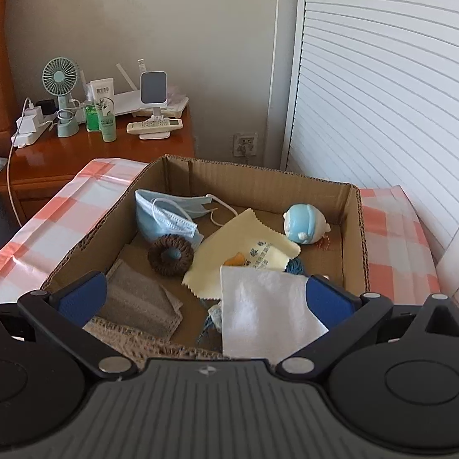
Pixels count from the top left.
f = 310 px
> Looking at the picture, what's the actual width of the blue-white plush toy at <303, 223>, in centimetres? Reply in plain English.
The true width of the blue-white plush toy at <303, 223> is 4.7 cm.
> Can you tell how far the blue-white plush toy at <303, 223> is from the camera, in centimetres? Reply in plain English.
In this image, the depth of the blue-white plush toy at <303, 223> is roughly 32.8 cm.
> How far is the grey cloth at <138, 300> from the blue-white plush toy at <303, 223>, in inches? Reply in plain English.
Between the grey cloth at <138, 300> and the blue-white plush toy at <303, 223>, the distance is 7.5 in.
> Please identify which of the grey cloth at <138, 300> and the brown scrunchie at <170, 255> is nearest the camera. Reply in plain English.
Of the grey cloth at <138, 300> and the brown scrunchie at <170, 255>, the camera is closer to the grey cloth.
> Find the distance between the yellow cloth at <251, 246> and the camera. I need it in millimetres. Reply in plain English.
From the viewpoint of this photo, the yellow cloth at <251, 246> is 342 mm away.
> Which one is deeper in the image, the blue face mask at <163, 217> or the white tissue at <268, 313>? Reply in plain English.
In terms of distance to the camera, between the white tissue at <268, 313> and the blue face mask at <163, 217> the larger belongs to the blue face mask.
